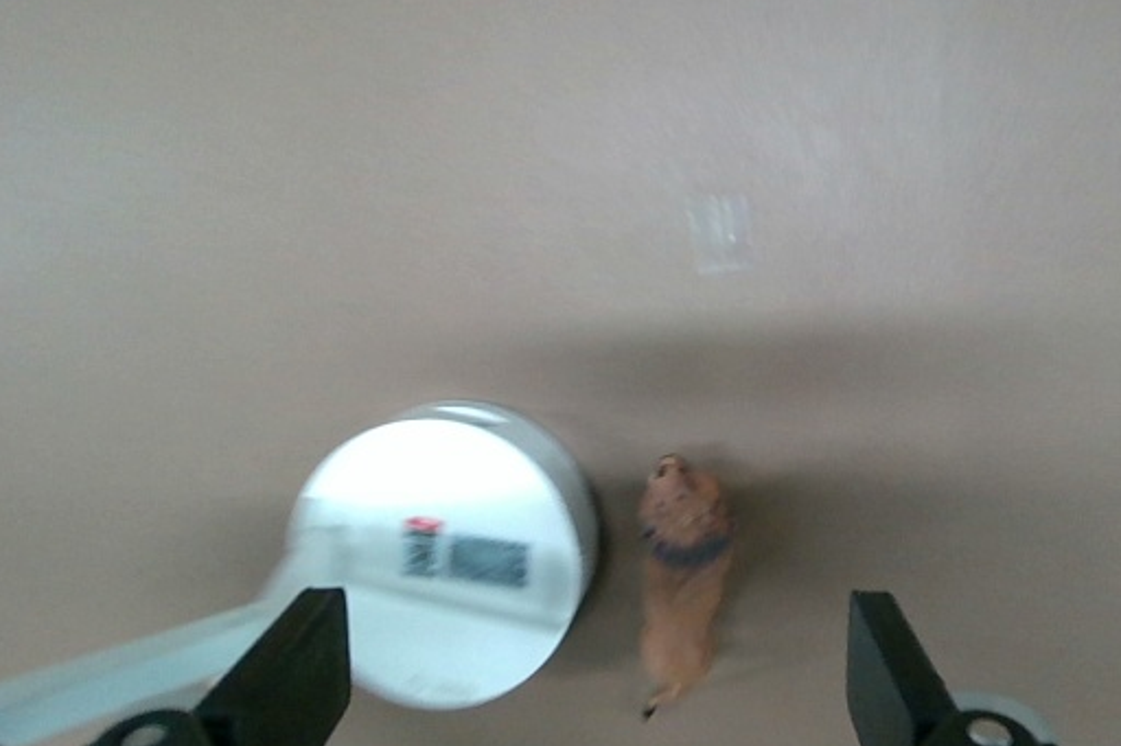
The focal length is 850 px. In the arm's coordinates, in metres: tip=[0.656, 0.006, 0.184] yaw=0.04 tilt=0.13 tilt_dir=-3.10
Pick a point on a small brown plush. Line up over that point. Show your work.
Small brown plush: pixel (684, 519)
Where the gripper would land: (691, 399)
Offset right in the image ≈ 0.004 m
Offset up in the image ≈ -0.024 m
Image right, in the arm's axes = (cos(yaw), sin(yaw)) = (cos(0.04), sin(0.04)) = (0.999, 0.040)
Image up, in the arm's axes = (-sin(yaw), cos(yaw)) = (-0.040, 0.999)
Move = offset right * image right + offset up * image up = 0.004 * (0.999, 0.040) + (-0.024) * (-0.040, 0.999) = (0.005, -0.024) m
Goal = tip + move = (0.656, 0.006) + (0.005, -0.024) = (0.661, -0.018) m
Distance to move = sqrt(0.005^2 + (-0.024)^2) = 0.025 m
Lined up already (within 0.02 m)? 0.025 >= 0.02, so no
